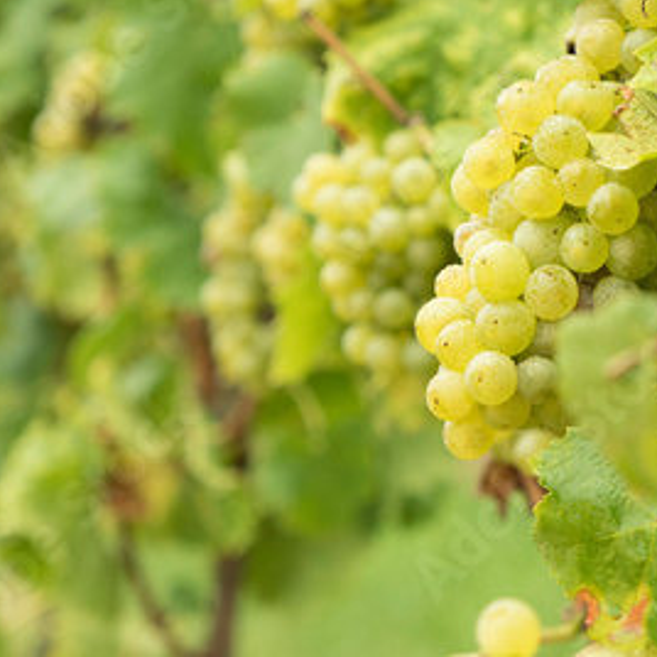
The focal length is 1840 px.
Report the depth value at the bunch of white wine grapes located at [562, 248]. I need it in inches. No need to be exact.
~20 inches
